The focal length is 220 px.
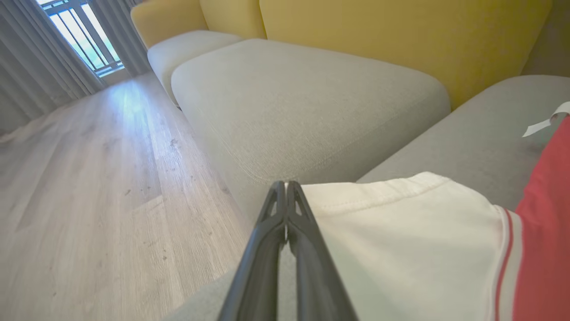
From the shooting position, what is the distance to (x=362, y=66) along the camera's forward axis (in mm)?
623

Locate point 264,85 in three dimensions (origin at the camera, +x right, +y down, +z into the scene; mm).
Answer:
(-60, -244, 628)

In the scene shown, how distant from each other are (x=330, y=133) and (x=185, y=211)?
67.5 cm

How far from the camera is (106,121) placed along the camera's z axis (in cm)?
175.4

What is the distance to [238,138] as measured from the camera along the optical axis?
48.9 centimetres

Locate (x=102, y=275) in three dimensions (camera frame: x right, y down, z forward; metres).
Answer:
(-0.615, 0.354, 0.703)

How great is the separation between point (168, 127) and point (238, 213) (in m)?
0.979

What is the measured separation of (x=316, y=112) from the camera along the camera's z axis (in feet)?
1.559

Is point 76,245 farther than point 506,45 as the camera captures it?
Yes

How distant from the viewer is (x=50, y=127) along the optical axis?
199.1cm

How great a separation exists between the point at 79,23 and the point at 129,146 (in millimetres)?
2235

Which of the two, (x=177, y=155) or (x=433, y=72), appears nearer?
(x=433, y=72)

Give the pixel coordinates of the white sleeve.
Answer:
[401, 232]

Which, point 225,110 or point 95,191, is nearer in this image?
point 225,110

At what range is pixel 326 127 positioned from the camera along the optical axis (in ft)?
1.442

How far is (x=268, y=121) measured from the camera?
490 mm

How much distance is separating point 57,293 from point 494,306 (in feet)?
3.654

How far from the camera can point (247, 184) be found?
42.5 cm
